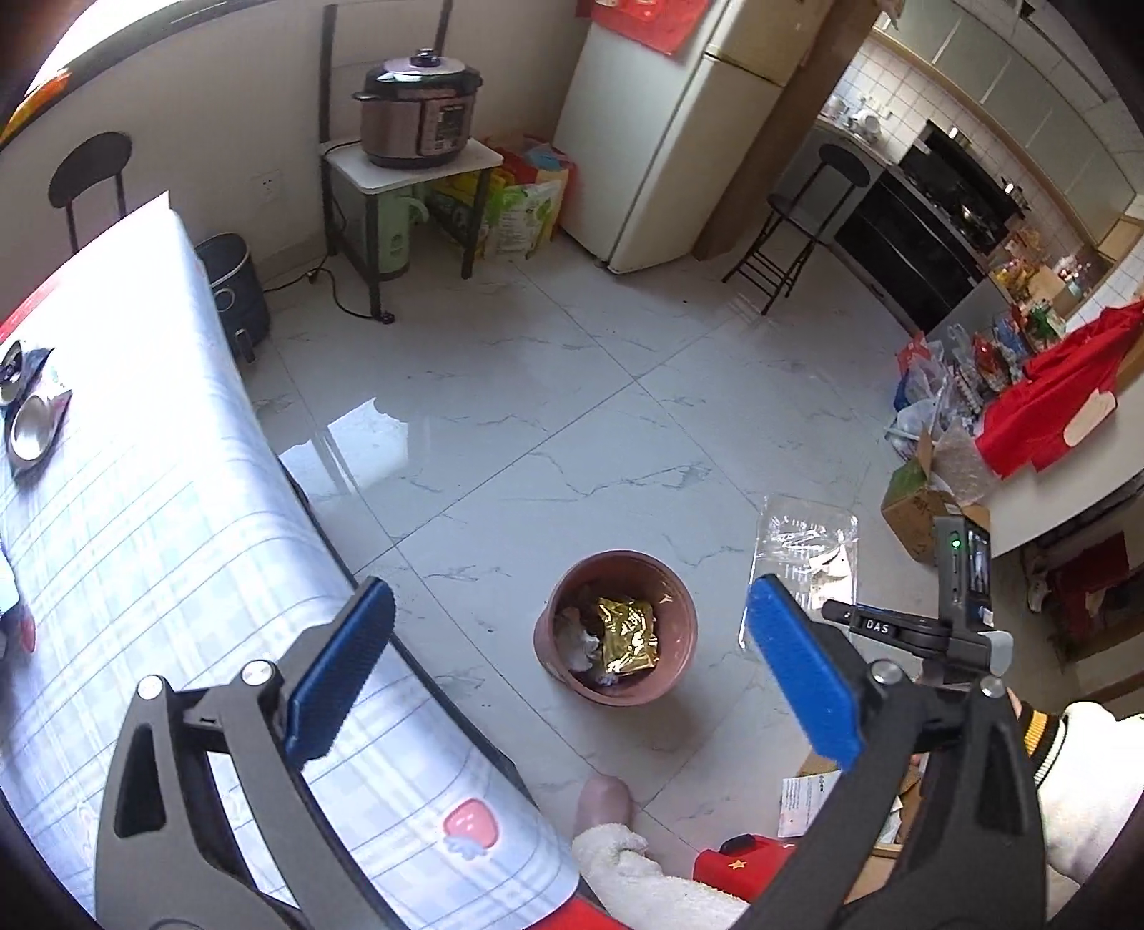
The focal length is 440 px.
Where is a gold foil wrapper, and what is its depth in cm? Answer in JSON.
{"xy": [629, 624], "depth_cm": 75.7}
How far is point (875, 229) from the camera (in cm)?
202.6
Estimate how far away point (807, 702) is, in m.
0.075
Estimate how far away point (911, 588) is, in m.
1.215
